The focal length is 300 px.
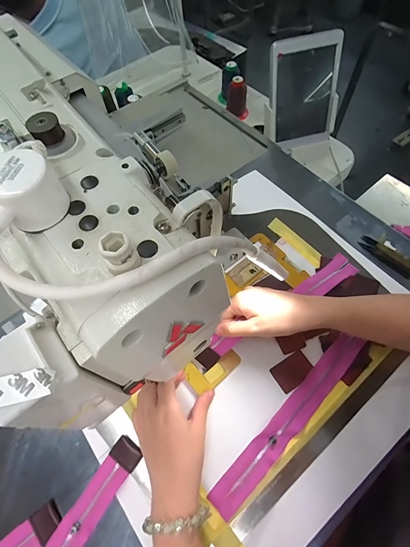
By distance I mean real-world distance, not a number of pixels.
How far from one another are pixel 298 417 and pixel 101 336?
30.2cm

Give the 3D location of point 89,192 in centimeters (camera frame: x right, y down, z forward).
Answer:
(-8.0, -5.6, 20.8)

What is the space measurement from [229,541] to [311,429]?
148 mm

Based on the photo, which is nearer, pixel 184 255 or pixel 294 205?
pixel 184 255

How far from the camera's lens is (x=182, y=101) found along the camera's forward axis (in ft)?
2.30

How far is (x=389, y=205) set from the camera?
0.87 m

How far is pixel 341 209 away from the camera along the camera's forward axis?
0.52 m

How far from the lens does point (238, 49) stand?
1.57 metres

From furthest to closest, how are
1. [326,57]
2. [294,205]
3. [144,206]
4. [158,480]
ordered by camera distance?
[326,57] > [294,205] > [158,480] > [144,206]

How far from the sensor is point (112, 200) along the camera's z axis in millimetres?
205

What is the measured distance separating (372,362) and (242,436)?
19.4 centimetres

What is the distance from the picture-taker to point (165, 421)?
1.040 ft

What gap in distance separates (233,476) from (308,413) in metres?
0.12

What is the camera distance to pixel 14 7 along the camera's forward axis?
0.98 metres

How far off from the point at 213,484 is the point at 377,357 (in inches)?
10.15

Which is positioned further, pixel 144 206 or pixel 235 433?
pixel 235 433

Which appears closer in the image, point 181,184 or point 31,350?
point 31,350

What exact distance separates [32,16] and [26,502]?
135.8 cm

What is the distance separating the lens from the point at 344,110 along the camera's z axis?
2.00m

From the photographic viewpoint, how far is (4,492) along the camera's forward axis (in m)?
0.35

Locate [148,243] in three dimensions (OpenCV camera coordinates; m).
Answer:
(-0.035, -0.018, 0.186)

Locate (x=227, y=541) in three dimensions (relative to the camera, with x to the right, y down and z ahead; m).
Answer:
(0.023, 0.283, 0.318)

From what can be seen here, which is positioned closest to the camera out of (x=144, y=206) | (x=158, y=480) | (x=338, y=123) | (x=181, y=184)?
(x=144, y=206)
